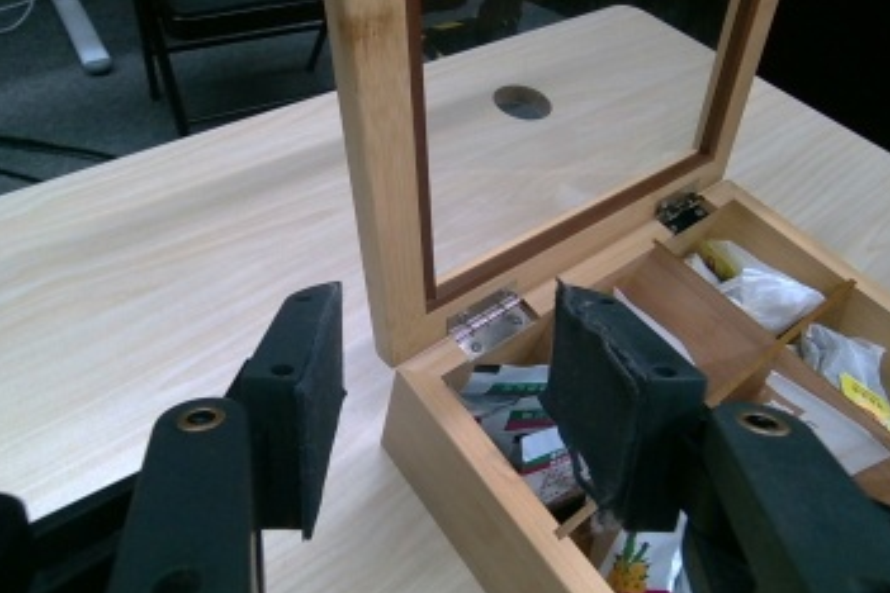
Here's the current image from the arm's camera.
**Question:** To reach the yellow tag at (863, 396) from the image centre, should the gripper move towards or away from the image's left edge?
**Answer:** Away from.

**Question:** To find the lid hinge at (498, 318) in the image after spotting the yellow tag at (863, 396), should I look right or left?
**Answer:** Left.

